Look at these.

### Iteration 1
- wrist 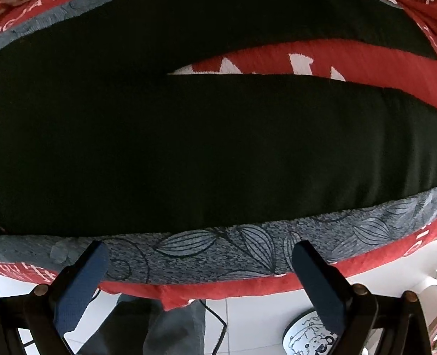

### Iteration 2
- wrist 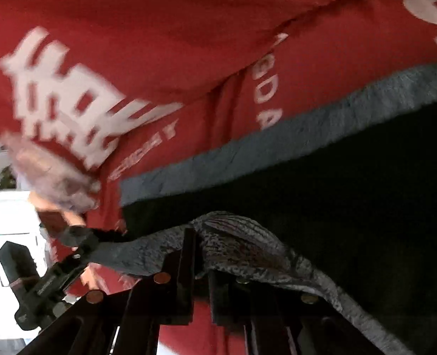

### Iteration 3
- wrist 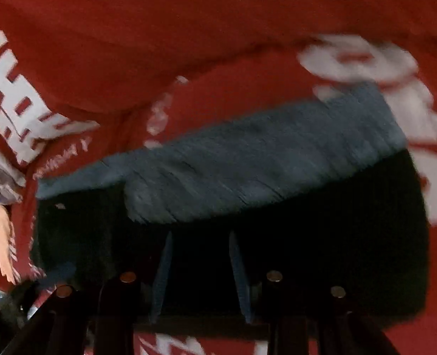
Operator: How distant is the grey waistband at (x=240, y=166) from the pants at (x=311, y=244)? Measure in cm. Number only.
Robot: 7.6
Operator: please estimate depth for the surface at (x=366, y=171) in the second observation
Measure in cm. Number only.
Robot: 11.5
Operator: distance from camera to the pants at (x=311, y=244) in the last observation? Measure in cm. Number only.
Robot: 12.8
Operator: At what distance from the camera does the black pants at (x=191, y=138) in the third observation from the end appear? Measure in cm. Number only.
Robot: 15.2
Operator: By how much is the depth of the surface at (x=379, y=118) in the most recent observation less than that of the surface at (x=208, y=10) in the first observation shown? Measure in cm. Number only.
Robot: 4.5
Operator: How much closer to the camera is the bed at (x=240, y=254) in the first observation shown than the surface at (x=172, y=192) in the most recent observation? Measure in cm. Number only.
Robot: 2.7
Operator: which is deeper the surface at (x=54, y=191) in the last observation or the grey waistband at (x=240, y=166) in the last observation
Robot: surface at (x=54, y=191) in the last observation
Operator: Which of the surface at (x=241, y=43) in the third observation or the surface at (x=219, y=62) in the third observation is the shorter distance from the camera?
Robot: surface at (x=241, y=43) in the third observation
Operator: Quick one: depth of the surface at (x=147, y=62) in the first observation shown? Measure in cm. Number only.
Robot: 16.0
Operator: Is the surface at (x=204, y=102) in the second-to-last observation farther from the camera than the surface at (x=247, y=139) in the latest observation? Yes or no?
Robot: yes
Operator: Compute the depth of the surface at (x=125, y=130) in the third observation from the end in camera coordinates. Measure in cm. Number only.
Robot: 15.3
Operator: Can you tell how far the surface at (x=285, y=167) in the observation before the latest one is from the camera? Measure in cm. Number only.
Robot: 17.3
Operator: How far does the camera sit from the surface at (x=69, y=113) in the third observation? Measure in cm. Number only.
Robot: 26.1
